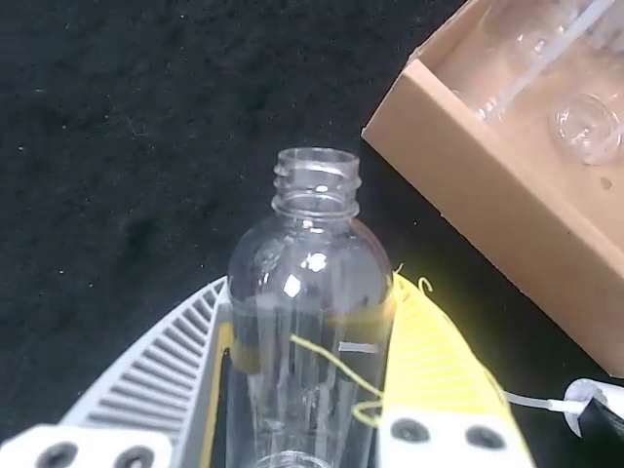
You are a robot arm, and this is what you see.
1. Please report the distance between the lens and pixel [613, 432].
That's 17.3 centimetres.
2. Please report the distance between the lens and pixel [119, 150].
That's 19.6 centimetres.
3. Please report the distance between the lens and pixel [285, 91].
That's 21.6 centimetres.
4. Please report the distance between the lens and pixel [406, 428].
That's 7.8 centimetres.
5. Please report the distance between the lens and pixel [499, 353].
That's 20.0 centimetres.
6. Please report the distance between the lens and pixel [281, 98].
That's 21.5 centimetres.
